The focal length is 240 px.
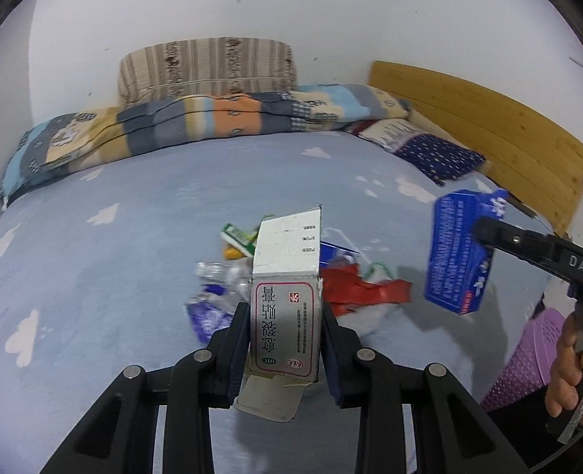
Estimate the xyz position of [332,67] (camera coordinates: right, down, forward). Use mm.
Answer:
(240, -973, 1115)

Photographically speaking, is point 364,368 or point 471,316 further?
point 471,316

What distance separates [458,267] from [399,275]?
0.540 feet

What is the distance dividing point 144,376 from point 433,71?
1415 millimetres

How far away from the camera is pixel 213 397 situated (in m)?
0.059

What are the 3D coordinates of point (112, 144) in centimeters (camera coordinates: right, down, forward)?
(-58.9, -31.7, 58.9)

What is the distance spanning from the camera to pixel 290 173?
1.819 feet

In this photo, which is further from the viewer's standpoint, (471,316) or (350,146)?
(350,146)

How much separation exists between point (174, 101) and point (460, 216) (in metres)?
0.863

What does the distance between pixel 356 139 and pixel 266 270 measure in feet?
3.060

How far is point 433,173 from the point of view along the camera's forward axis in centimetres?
67.0

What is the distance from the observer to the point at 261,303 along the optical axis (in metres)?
0.100

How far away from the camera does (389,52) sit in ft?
3.497

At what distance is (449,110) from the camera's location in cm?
84.7

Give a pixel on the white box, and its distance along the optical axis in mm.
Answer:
(285, 322), 95 mm

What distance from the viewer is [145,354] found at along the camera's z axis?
0.193 m

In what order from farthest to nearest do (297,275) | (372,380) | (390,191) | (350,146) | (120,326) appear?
(350,146) → (390,191) → (120,326) → (297,275) → (372,380)

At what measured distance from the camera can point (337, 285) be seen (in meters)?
0.212
